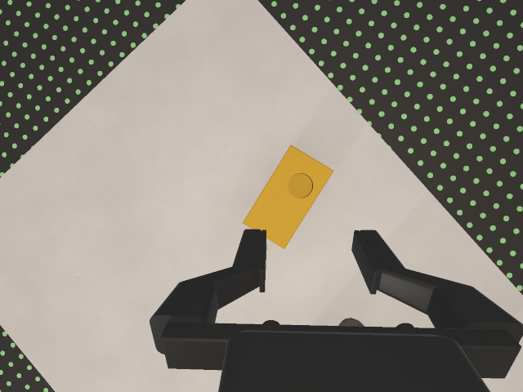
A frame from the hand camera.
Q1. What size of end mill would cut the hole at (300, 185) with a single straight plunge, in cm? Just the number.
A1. 1.7

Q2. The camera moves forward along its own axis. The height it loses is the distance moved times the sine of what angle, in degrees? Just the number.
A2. 86

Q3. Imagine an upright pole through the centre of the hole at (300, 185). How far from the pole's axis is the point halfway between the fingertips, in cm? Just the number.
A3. 2.6

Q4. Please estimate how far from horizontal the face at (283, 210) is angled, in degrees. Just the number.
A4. 0

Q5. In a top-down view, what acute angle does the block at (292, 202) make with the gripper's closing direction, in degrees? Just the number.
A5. 58

